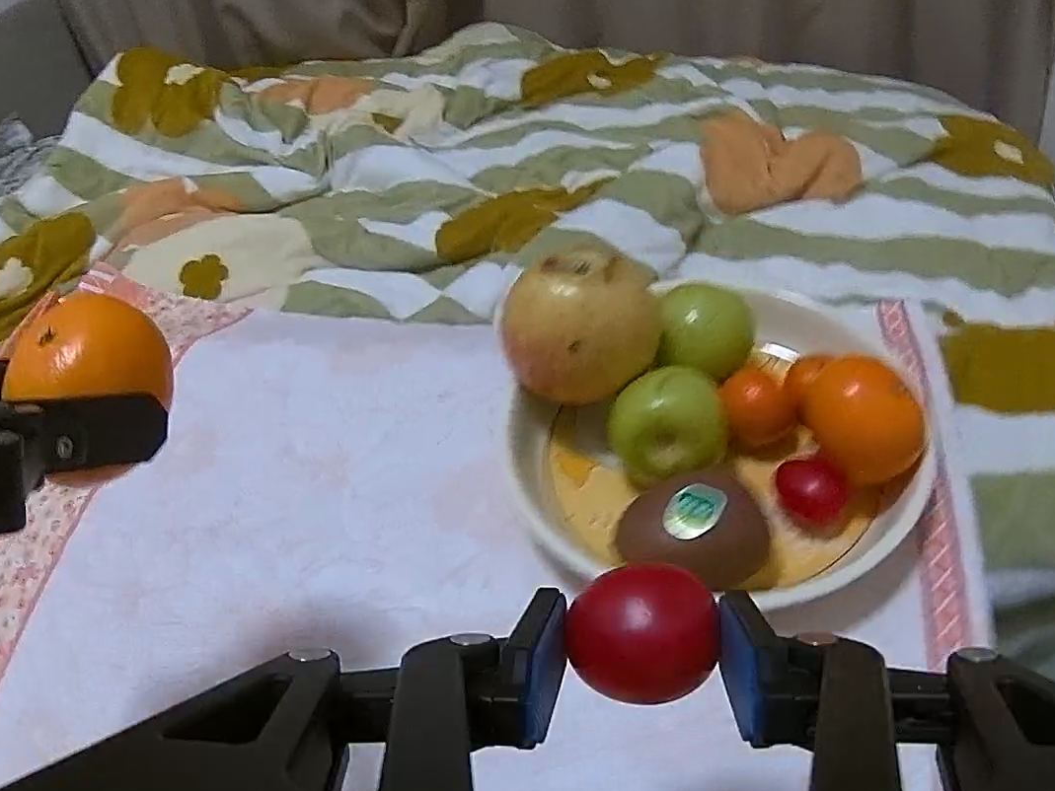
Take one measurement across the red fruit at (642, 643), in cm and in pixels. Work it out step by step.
Actual size ≈ 2.7 cm
Edges: (642, 564), (642, 704)
Size in the image = 704 - 564 = 140 px
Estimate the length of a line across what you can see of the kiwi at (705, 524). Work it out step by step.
Actual size ≈ 5.7 cm
Edges: (633, 500), (770, 546)
Size in the image = √((770 - 633)² + (546 - 500)²) = 145 px
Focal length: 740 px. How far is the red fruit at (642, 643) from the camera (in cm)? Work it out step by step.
Distance from the camera = focal length × actual size / size in the image = 740 × 2.7 / 140 = 14.3 cm
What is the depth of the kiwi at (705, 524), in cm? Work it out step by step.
Distance from the camera = focal length × actual size / size in the image = 740 × 5.7 / 145 = 29.1 cm
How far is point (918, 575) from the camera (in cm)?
31.3
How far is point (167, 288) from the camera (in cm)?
76.9
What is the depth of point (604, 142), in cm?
97.5
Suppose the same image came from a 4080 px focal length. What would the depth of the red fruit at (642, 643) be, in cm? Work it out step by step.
Distance from the camera = focal length × actual size / size in the image = 4080 × 2.7 / 140 = 78.7 cm
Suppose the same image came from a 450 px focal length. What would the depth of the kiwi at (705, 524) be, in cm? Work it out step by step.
Distance from the camera = focal length × actual size / size in the image = 450 × 5.7 / 145 = 17.7 cm
